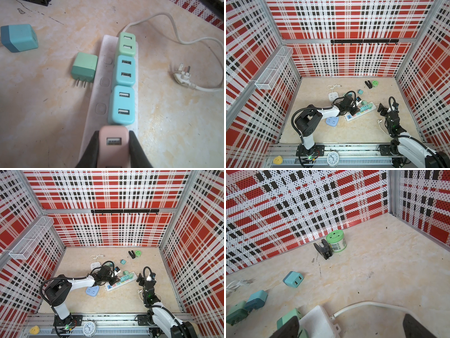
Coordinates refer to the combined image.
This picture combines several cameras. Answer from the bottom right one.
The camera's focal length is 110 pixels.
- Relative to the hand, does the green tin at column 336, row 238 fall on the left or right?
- Left.
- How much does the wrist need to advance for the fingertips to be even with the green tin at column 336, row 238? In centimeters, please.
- 29.9 cm.
